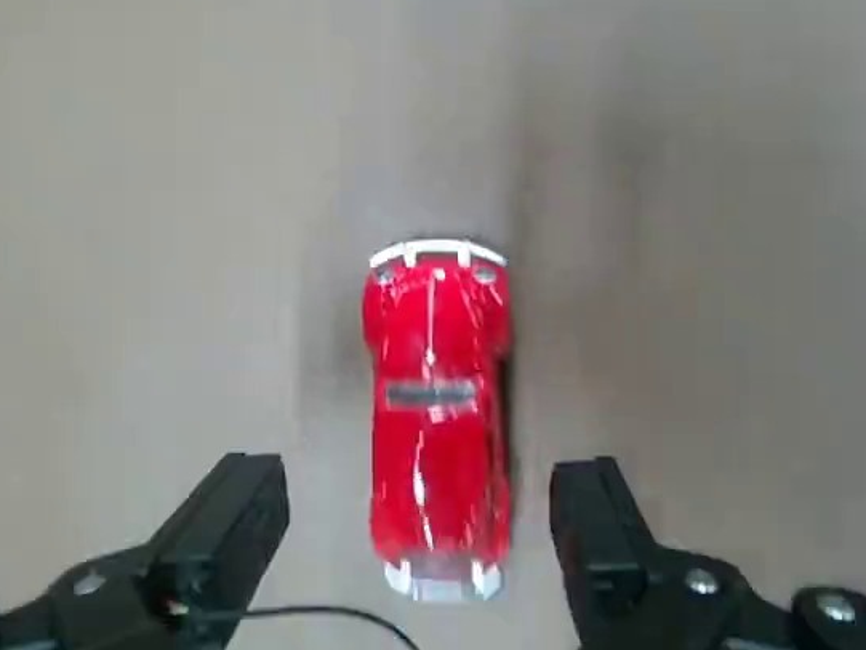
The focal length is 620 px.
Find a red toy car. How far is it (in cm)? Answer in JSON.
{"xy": [437, 420], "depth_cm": 18.3}
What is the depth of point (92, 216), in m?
0.212
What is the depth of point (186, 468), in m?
0.219
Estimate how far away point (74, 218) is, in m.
0.212
